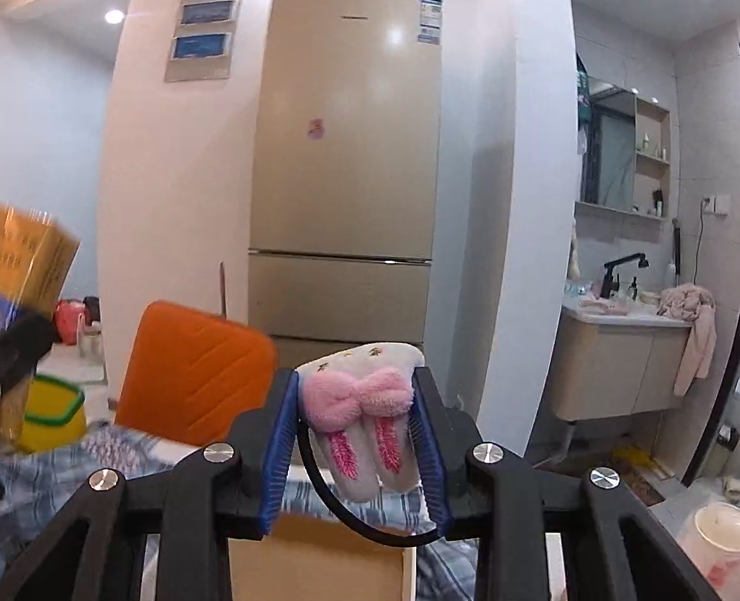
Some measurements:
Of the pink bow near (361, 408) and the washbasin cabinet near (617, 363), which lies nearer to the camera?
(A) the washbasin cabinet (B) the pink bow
B
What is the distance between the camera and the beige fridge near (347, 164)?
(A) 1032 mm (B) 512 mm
A
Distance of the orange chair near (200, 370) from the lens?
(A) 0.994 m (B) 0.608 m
B
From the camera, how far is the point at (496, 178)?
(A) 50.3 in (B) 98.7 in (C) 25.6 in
A
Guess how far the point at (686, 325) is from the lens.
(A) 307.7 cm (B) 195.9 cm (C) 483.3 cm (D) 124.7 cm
D
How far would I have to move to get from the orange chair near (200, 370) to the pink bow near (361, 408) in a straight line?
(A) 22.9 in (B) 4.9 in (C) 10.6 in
A
